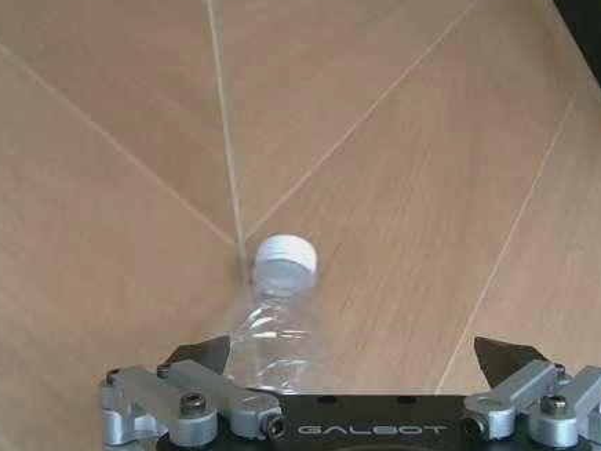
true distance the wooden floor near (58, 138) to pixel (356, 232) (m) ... 0.181
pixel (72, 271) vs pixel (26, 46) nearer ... pixel (72, 271)
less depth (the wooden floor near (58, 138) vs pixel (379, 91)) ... wooden floor near (58, 138)
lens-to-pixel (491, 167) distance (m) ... 0.430
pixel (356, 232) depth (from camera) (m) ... 0.346
